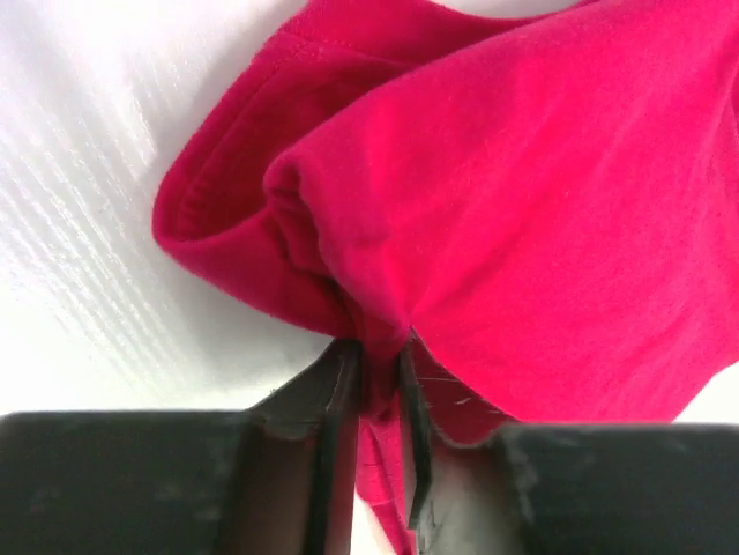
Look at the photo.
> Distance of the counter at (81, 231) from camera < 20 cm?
yes
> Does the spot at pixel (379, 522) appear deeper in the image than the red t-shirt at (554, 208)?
yes
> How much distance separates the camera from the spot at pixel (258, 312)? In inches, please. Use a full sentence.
The estimated depth of the spot at pixel (258, 312) from the camera is 5.1 in.
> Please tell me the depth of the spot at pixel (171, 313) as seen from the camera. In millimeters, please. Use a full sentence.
The spot at pixel (171, 313) has a depth from the camera of 116 mm.
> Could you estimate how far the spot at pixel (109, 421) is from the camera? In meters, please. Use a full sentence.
From the lens, the spot at pixel (109, 421) is about 0.034 m away.
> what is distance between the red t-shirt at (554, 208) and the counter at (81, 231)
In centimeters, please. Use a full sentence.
The counter at (81, 231) lies at a distance from the red t-shirt at (554, 208) of about 13.6 cm.
